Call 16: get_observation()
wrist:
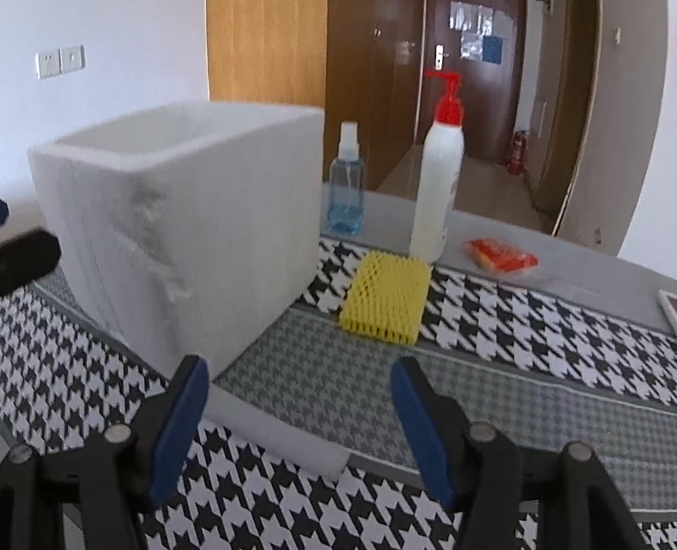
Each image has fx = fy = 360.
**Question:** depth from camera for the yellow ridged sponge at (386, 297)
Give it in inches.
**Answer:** 12.3 inches.

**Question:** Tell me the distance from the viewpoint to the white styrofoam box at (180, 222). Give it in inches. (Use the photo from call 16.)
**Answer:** 6.5 inches.

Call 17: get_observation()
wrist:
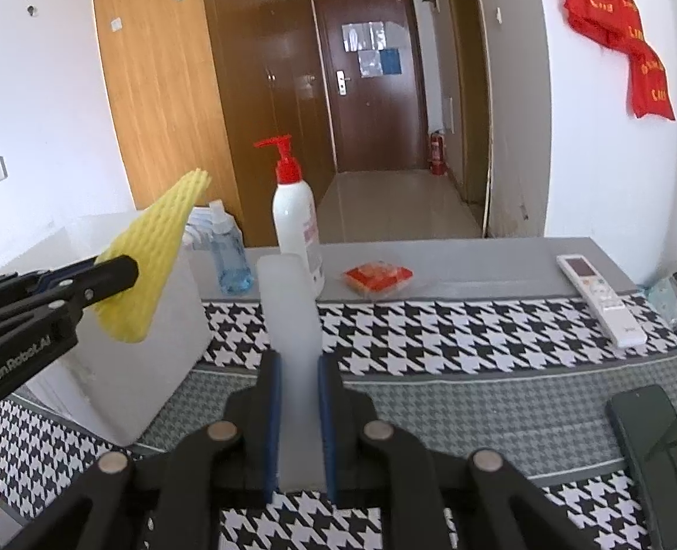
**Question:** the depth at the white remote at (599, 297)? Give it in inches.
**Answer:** 13.7 inches.

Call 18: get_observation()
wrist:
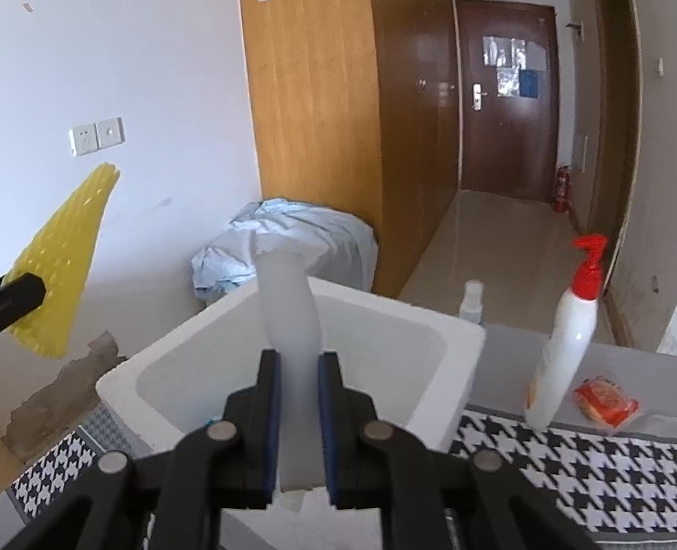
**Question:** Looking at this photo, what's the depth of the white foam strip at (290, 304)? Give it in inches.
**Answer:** 5.7 inches.

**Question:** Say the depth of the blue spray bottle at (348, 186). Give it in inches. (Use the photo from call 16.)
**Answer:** 15.7 inches.

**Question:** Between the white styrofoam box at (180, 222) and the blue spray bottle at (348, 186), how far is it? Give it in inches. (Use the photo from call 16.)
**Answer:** 10.3 inches.

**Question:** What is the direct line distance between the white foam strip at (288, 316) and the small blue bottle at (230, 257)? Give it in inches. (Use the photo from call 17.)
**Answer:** 13.4 inches.

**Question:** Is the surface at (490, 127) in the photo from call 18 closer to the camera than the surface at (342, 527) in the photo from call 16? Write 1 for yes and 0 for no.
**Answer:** 0

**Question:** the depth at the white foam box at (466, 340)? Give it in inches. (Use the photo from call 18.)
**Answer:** 8.2 inches.

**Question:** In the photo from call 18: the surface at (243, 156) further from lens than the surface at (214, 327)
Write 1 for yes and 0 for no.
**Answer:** 1

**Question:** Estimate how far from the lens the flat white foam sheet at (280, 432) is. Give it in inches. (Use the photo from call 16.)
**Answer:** 8.2 inches.

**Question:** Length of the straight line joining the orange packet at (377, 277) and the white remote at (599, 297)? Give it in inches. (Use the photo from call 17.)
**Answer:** 11.2 inches.

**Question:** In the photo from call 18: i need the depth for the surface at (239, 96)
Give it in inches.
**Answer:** 53.7 inches.

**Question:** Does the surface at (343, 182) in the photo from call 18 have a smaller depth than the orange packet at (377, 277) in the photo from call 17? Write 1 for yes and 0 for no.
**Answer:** 0

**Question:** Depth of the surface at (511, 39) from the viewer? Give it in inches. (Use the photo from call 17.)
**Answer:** 47.9 inches.

